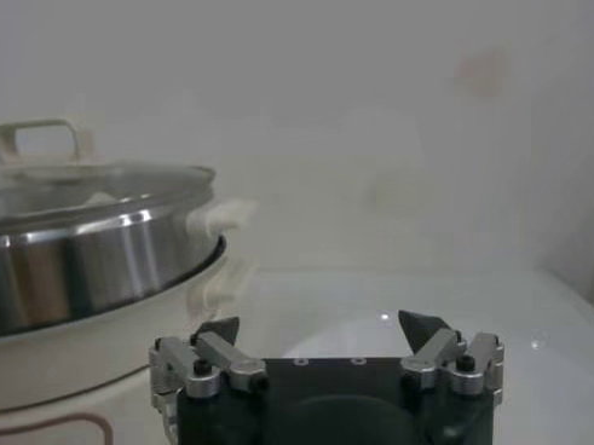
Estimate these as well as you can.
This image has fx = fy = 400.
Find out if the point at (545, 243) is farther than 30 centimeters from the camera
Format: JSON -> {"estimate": true}
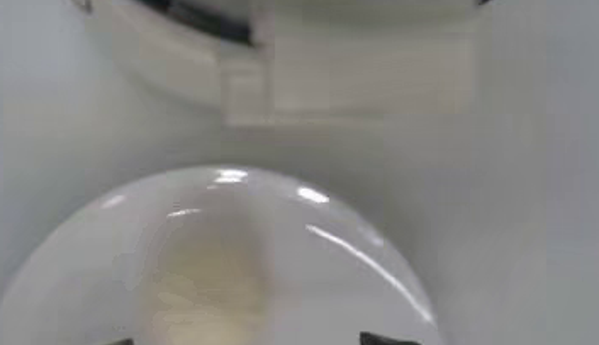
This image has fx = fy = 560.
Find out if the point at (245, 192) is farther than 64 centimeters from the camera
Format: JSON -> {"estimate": false}
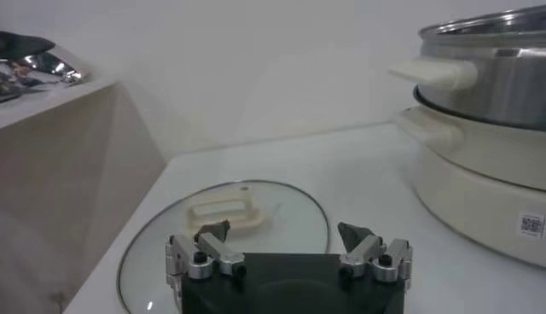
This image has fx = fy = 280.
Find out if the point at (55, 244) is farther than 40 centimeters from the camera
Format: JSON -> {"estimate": true}
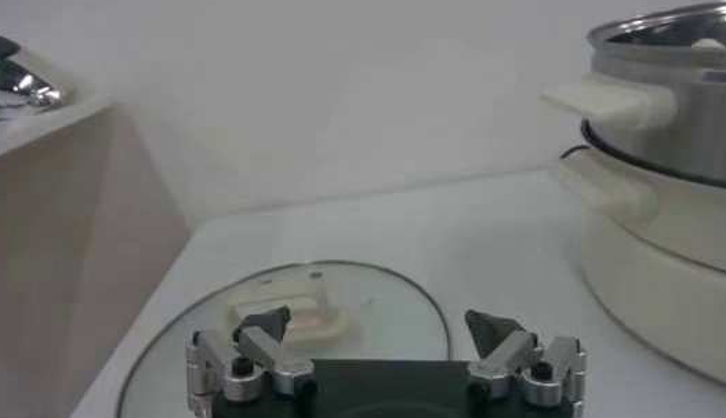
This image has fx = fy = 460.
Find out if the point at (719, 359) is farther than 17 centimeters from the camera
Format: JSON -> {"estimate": true}
